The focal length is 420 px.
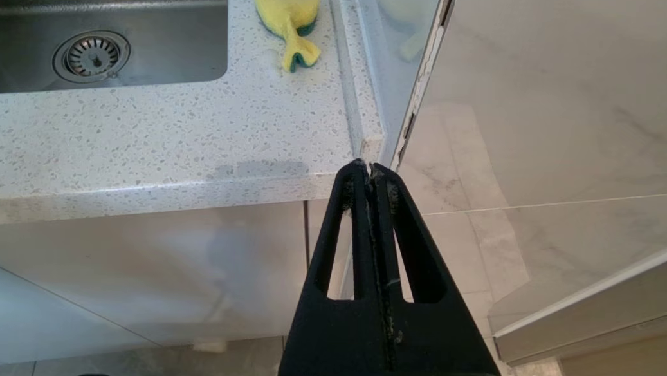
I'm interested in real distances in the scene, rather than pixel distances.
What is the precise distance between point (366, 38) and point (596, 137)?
6.64 inches

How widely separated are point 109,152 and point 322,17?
0.698ft

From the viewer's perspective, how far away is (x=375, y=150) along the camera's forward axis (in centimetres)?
28.0

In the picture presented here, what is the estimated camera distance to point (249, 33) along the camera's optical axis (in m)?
0.368

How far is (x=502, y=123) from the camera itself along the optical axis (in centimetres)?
24.2

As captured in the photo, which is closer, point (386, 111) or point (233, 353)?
point (386, 111)

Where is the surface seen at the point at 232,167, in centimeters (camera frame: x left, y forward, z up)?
(7.3, 29.9, 1.5)

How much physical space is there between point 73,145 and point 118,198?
57 mm

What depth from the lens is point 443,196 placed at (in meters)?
0.321

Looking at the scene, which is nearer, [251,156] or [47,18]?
[251,156]

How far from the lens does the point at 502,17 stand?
17.3cm

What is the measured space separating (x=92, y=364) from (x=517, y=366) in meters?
1.055

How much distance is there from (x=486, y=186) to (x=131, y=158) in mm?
266

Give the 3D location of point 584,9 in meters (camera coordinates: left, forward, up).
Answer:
(-0.106, 0.174, 0.075)

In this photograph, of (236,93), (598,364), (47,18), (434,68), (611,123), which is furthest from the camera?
(598,364)

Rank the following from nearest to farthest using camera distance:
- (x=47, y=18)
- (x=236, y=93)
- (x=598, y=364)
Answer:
1. (x=236, y=93)
2. (x=47, y=18)
3. (x=598, y=364)

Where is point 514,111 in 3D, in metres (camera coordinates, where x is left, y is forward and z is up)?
(-0.102, 0.233, 0.043)

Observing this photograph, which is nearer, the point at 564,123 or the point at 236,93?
the point at 564,123

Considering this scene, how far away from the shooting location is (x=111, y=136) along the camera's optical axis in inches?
12.11

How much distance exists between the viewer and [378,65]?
276 mm

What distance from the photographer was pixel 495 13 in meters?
0.171

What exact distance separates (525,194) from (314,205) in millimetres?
173

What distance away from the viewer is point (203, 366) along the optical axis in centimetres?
99.4
